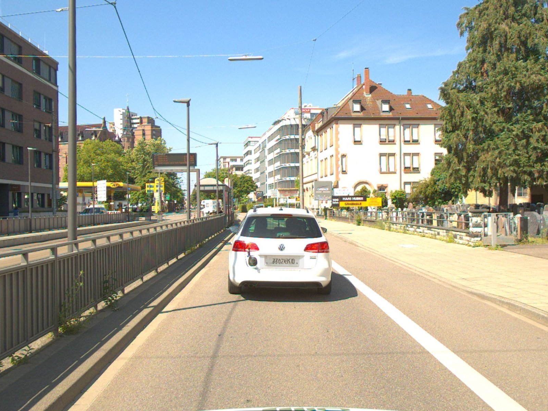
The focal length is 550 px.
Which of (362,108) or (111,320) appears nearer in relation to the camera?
(111,320)

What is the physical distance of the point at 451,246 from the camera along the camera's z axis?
59.6ft

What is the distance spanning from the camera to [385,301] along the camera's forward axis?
872 centimetres

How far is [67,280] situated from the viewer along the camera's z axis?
6315 mm

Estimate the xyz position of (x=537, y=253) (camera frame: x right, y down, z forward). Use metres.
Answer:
(7.01, 1.21, 14.67)

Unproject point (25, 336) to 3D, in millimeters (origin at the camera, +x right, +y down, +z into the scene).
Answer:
(-2294, 1158, 5131)

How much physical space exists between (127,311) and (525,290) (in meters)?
6.35

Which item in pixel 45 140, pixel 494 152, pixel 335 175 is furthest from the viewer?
pixel 335 175

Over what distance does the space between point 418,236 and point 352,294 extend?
14.6m

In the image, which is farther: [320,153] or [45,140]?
[320,153]

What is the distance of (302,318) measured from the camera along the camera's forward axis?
760 cm

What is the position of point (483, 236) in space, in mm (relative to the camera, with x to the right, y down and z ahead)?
(6948, 977, 18306)

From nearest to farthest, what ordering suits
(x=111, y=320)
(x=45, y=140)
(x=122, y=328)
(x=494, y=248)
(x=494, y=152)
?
(x=122, y=328) → (x=111, y=320) → (x=494, y=248) → (x=494, y=152) → (x=45, y=140)

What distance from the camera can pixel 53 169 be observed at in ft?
203

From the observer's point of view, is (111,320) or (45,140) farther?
(45,140)

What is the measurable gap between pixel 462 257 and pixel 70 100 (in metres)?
11.6

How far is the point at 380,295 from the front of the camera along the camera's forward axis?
371 inches

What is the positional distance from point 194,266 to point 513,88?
19406 mm

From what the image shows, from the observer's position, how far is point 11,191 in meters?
51.3

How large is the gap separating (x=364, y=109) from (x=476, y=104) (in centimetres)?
4091

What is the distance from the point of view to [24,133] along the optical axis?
5410 centimetres

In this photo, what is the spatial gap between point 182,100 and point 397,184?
170ft

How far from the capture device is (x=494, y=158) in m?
25.1
